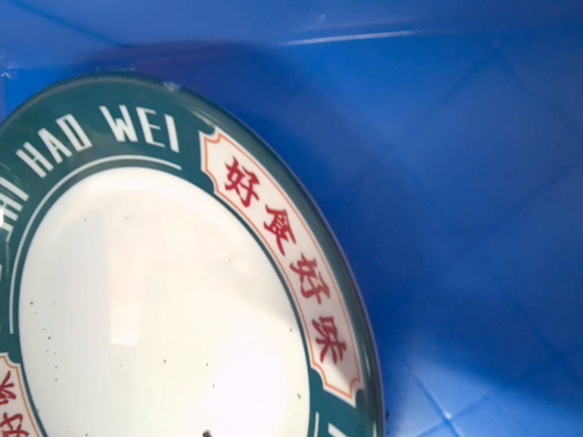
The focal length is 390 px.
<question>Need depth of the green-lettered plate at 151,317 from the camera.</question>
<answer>14.8 cm.</answer>
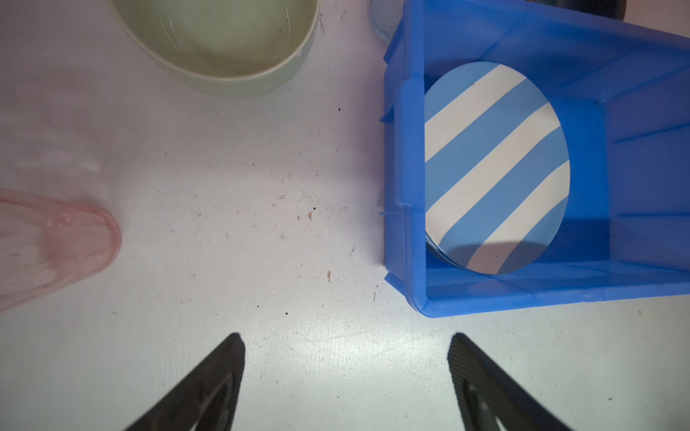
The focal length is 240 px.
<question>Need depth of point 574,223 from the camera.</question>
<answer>32.6 cm.</answer>
